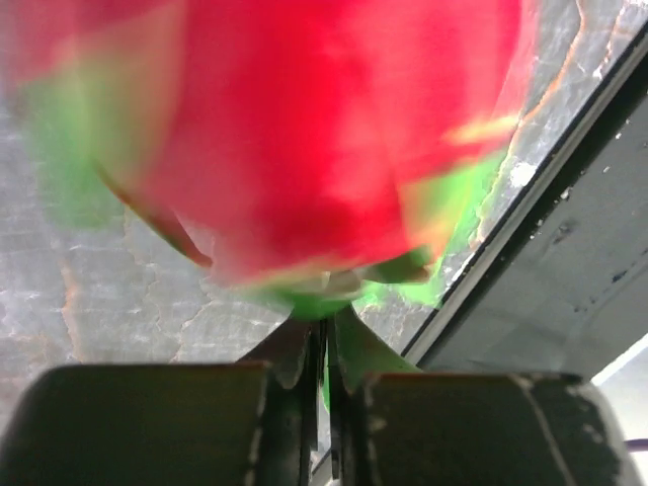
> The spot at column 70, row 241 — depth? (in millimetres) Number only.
174
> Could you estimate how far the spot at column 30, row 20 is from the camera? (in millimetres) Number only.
125
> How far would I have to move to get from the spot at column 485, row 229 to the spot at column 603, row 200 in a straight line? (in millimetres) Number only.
54
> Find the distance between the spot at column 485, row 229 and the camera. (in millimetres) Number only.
187
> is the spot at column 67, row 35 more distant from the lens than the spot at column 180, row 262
no
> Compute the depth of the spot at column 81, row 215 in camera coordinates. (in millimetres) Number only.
167
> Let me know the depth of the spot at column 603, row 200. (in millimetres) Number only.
180
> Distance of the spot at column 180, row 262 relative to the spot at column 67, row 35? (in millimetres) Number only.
97
